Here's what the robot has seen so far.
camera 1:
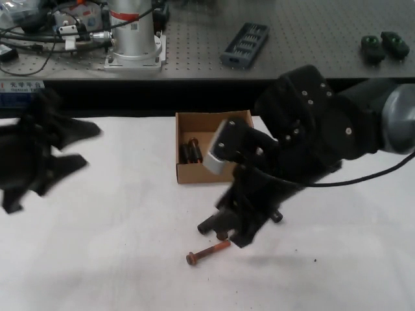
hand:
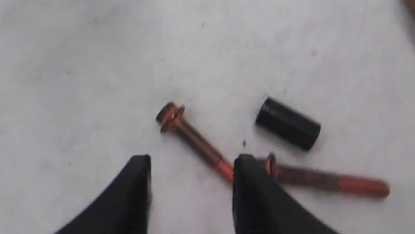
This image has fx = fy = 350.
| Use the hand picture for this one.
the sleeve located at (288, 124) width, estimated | 2 centimetres. |
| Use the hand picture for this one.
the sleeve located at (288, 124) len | 3 centimetres. |
